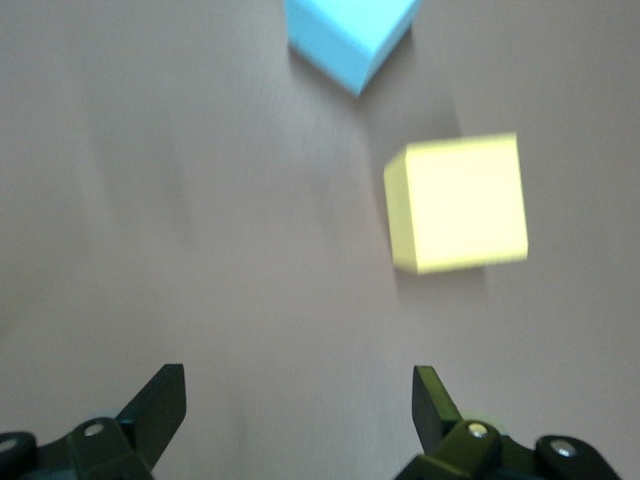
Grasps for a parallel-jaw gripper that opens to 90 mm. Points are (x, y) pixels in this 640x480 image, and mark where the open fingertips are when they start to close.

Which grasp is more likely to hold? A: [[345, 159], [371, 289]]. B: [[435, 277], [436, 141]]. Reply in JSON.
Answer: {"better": "B", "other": "misses"}

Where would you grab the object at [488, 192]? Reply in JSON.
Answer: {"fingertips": [[455, 142], [457, 270]]}

